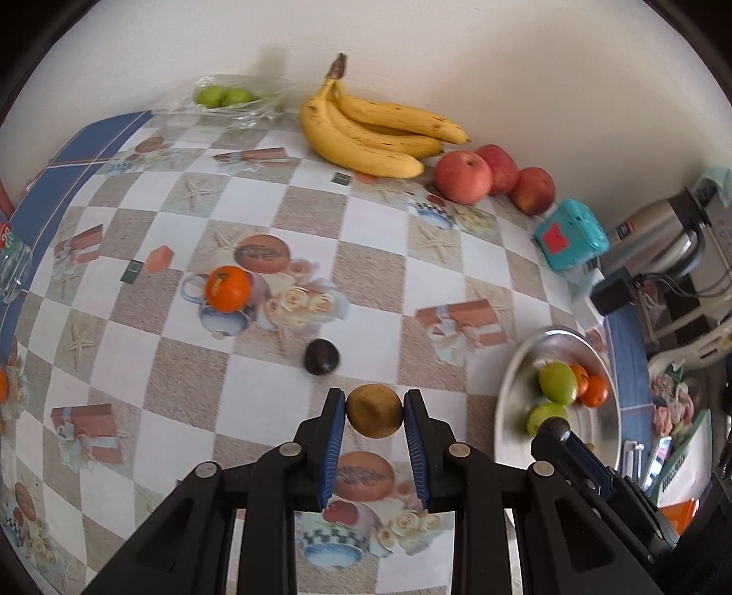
Which one is deeper in the image, the tangerine at (228, 289) or the teal box at (572, 236)? Return JSON.
Answer:
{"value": "teal box"}
What's the camera's distance to the small brown round fruit at (374, 411), in cm? Return JSON.
Answer:
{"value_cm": 11.3}
Estimate the extra distance from the camera to the point at (298, 207) compared with the point at (237, 293). Report lengths in cm. Return JSON.
Answer:
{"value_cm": 6.9}
Which sits closer to the camera, the point at (515, 412) or the point at (421, 427), in this frame? Return JSON.
Answer:
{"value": "point at (421, 427)"}
how far the teal box at (572, 236) from the point at (237, 293)
Report lengths in cm. Return JSON.
Answer:
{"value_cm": 38.6}
Checking: how far is the point at (510, 378) from my camera right now, in cm? Return JSON.
Answer:
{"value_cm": 21.2}
Is the point at (500, 246) further back in the scene than the point at (439, 446)? Return JSON.
Answer:
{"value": true}
